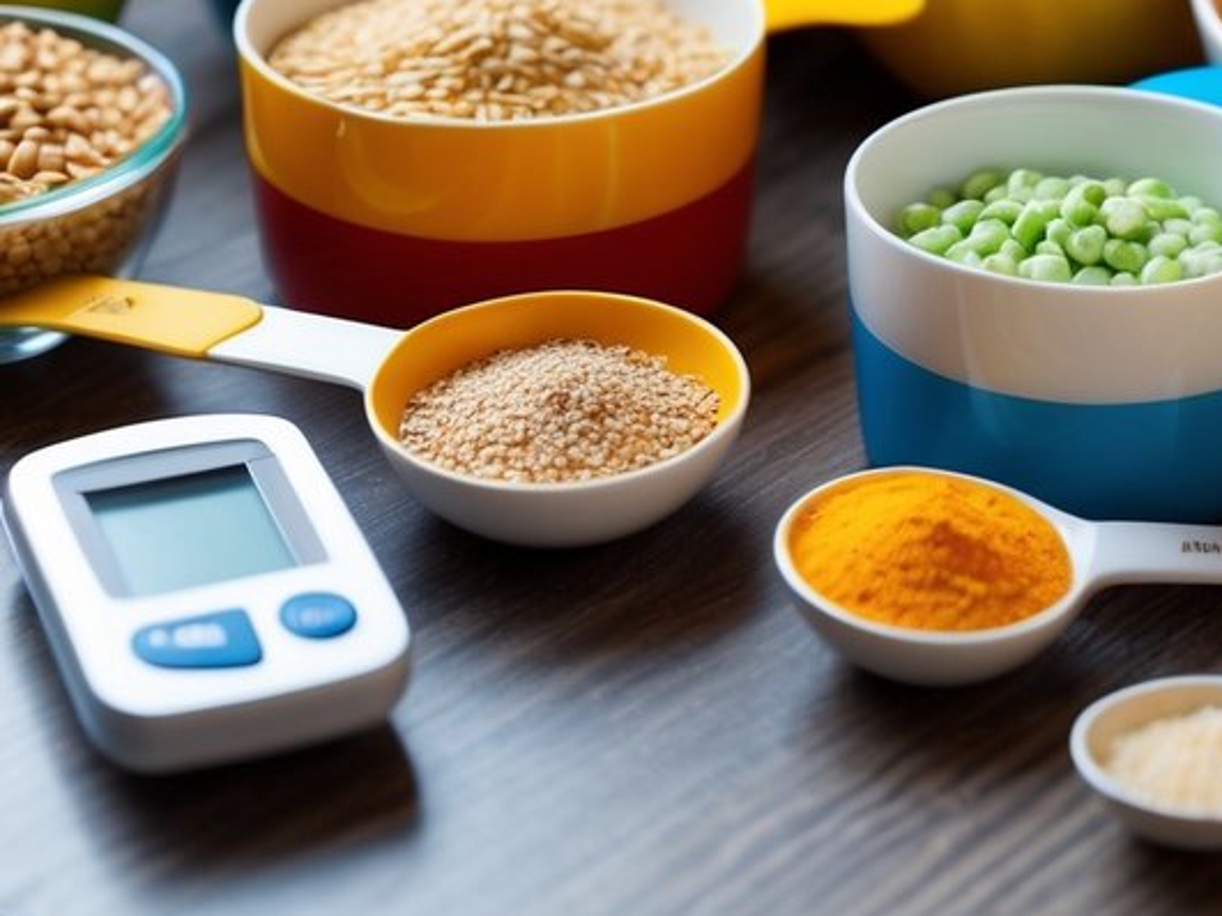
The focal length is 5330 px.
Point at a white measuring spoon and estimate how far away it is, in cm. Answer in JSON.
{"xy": [1089, 578], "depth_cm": 86.9}
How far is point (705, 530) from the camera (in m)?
0.902
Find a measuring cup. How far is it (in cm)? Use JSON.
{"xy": [535, 169], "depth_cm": 93.3}
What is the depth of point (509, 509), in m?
0.880
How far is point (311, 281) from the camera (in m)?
0.951
